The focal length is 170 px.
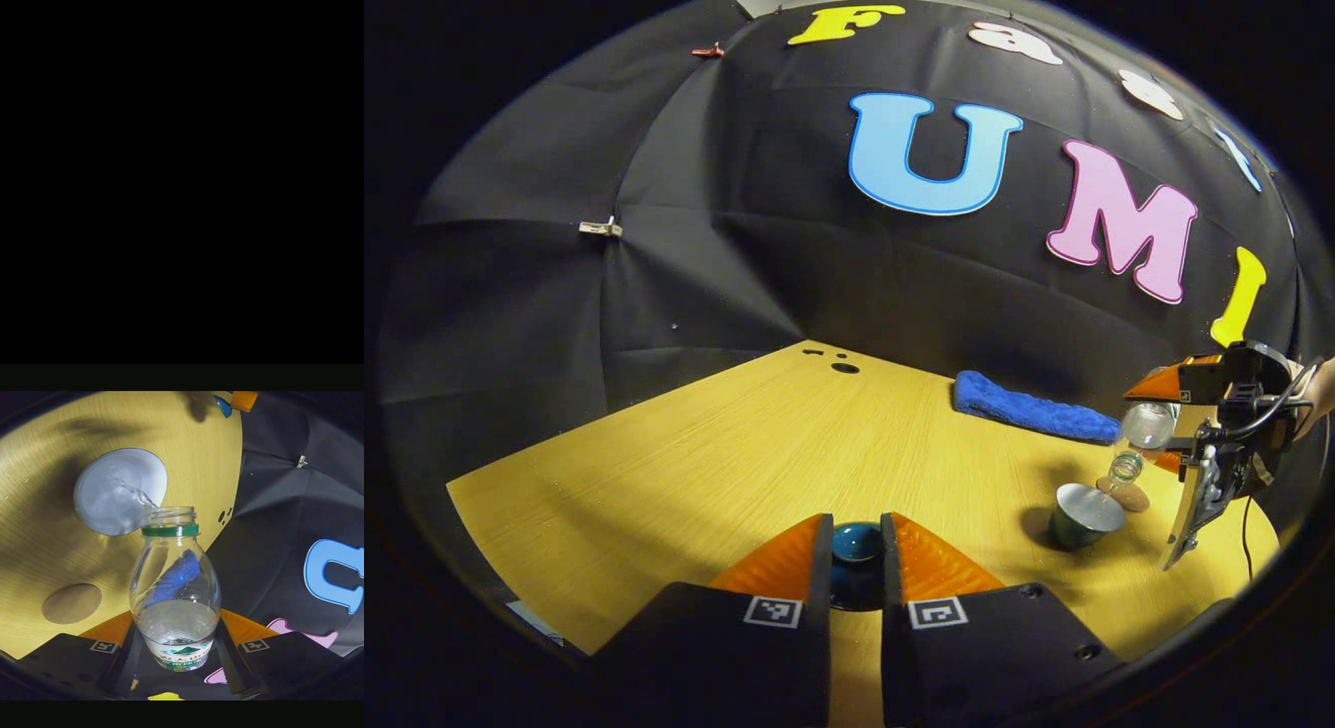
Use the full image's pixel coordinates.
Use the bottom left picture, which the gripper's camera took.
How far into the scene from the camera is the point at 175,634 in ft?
0.292

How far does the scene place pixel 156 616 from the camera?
0.089 m

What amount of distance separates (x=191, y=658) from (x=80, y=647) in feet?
0.271

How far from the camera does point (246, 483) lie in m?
0.545

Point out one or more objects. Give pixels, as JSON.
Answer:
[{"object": "water bottle", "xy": [175, 586]}, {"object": "open teacup", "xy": [120, 490]}, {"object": "coaster", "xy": [72, 603]}]

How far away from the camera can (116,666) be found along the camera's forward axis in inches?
2.12

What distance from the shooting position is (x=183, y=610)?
0.089 meters

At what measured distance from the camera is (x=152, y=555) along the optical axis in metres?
0.092

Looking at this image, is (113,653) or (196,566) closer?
(113,653)

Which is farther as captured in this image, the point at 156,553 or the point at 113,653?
the point at 156,553

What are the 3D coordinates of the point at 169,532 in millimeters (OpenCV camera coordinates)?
(-7, -9, 88)

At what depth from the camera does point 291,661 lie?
47mm

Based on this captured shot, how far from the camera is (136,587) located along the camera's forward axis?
96mm

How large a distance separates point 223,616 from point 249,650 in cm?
5.1

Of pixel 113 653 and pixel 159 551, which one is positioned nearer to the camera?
pixel 113 653

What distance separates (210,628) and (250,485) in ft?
1.961

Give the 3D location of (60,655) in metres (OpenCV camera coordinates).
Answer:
(-0.059, 0.059, 0.046)
